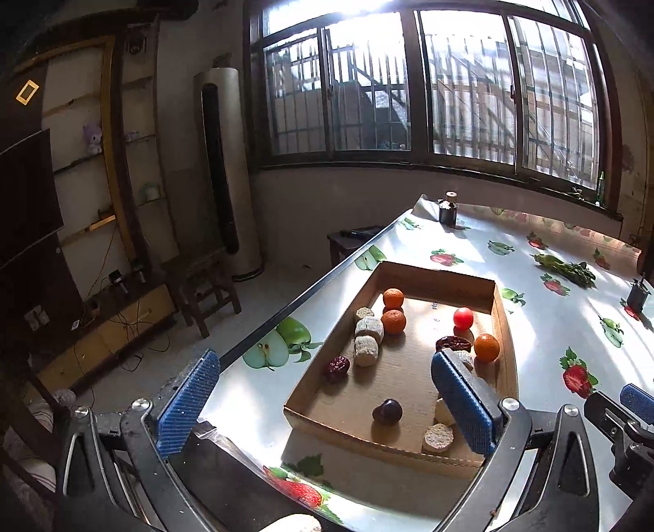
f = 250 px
Query: Compute the norm of the vector from the point at column 320, row 197 to the point at column 142, row 244. [millimetres]
Result: 1338 mm.
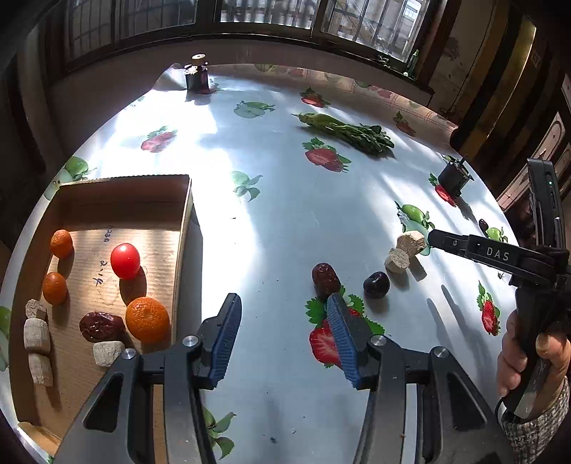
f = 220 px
Query: Compute the norm of the vector from the point at column 427, row 268 to the point at column 253, row 412. [millimetres]
Result: 250 mm.
